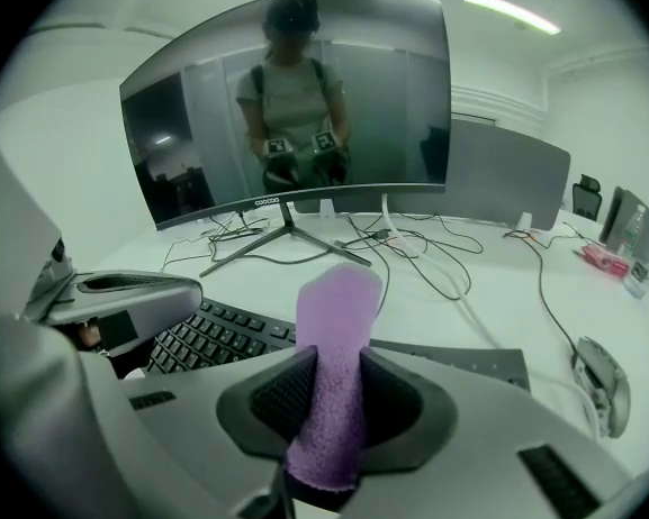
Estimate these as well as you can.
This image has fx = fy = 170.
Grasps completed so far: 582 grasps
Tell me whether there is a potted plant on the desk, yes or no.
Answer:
No, there isn't.
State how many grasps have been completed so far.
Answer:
So far, 582 grasps have been completed.
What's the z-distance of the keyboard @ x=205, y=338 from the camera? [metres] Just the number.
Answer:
0.148
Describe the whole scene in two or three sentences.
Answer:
A gripper holds a soft purple item above a white desk with a dark keyboard and tangled cables. A curved monitor stands behind it, its dark screen reflecting a person, with another monitor seen from the back beside it. The room has pale walls and a ceiling light, and there are a few small items at the right side of the desk.
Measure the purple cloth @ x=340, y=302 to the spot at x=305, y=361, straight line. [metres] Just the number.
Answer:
0.045
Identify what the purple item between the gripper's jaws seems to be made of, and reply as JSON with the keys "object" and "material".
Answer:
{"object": "purple item", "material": "soft fabric"}
